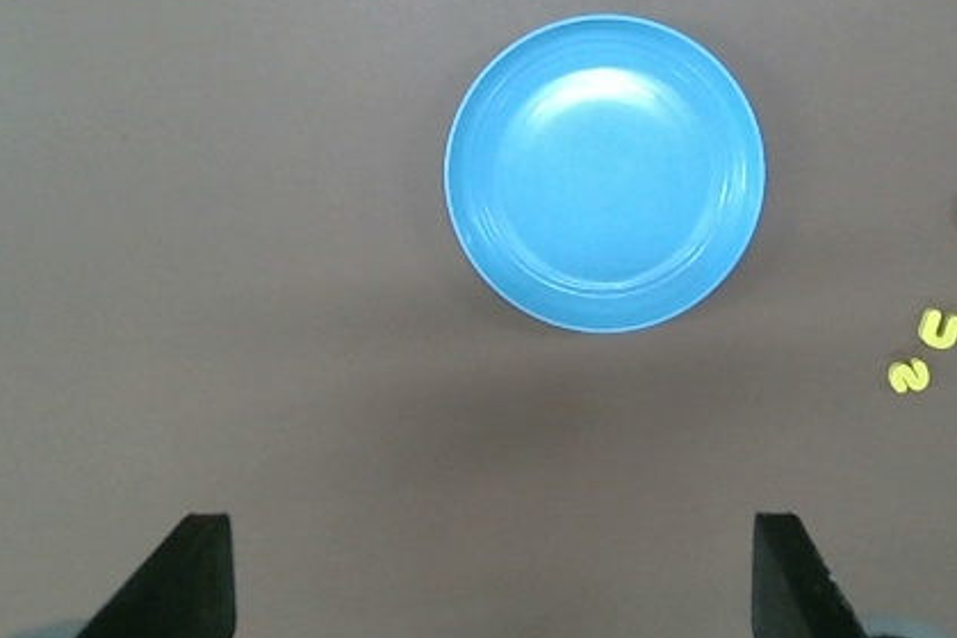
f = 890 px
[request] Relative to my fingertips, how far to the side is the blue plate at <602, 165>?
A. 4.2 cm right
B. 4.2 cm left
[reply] A
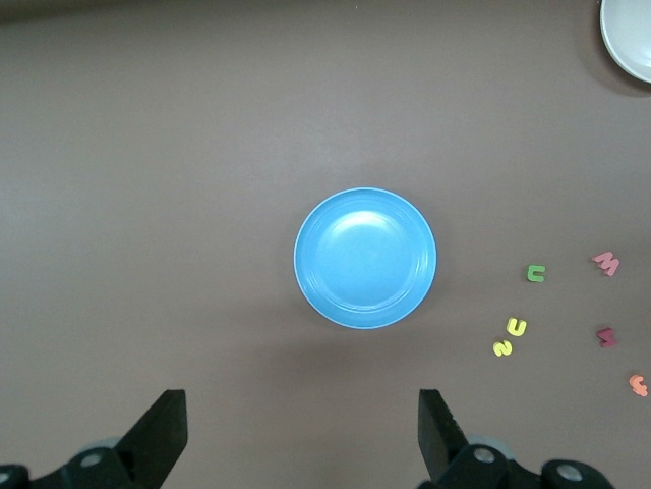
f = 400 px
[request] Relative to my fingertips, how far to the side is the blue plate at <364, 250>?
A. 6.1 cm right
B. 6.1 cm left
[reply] A
